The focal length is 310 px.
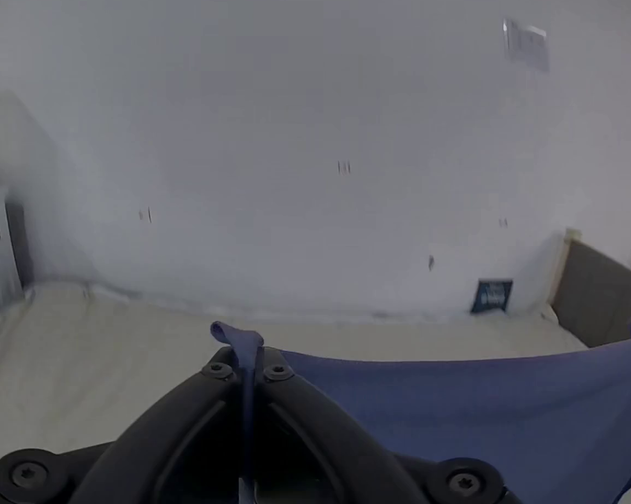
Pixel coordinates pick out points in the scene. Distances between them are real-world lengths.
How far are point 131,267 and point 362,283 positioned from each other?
2.708ft

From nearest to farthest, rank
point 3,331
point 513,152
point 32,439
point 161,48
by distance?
point 32,439 < point 3,331 < point 161,48 < point 513,152

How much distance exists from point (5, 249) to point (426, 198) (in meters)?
1.551

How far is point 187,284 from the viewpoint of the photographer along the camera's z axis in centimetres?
102.8

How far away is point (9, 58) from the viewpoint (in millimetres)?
653

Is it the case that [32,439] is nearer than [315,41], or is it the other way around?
[32,439]

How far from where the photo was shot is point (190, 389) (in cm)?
7.9

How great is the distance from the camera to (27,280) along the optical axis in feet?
3.334

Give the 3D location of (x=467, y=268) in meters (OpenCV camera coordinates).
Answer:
(0.553, 0.069, 1.064)

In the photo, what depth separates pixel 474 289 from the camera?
1.097 m

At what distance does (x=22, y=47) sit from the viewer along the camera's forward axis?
0.647 meters

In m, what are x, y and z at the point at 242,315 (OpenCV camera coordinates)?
(-0.223, 0.203, 0.947)

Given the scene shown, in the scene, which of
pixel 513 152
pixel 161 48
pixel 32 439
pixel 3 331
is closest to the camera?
pixel 32 439

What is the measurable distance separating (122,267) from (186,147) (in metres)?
0.520

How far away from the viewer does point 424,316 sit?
3.549ft

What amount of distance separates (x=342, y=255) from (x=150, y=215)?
25.83 inches

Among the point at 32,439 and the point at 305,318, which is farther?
the point at 305,318

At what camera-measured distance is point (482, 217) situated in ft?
3.292

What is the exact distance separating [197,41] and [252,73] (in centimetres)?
20.7

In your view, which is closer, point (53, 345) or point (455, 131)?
point (53, 345)

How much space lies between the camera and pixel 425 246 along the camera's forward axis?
3.361ft

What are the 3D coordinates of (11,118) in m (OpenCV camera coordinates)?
(-1.217, -0.518, 0.753)

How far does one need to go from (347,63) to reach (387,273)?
2.215 ft
